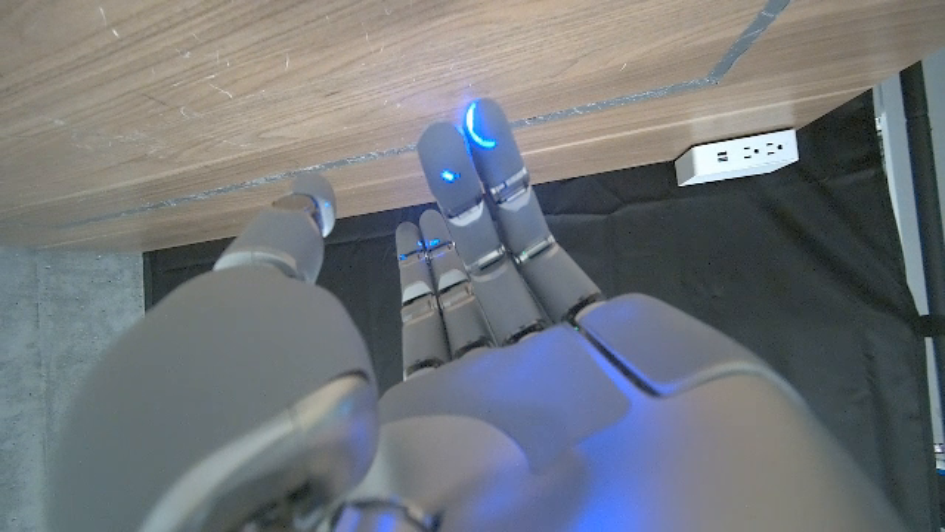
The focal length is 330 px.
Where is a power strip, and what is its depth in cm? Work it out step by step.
Pixel: (749, 155)
Edges: (733, 139), (739, 176)
Size in the image = √((739 - 733)² + (176 - 139)²) = 37 px
Physical size ≈ 5.5 cm
Distance from the camera = focal length · physical size / size in the image = 330 · 5.5 / 37 = 49.1 cm
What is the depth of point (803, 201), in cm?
51.9
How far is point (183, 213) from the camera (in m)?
0.571
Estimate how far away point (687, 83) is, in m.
0.335
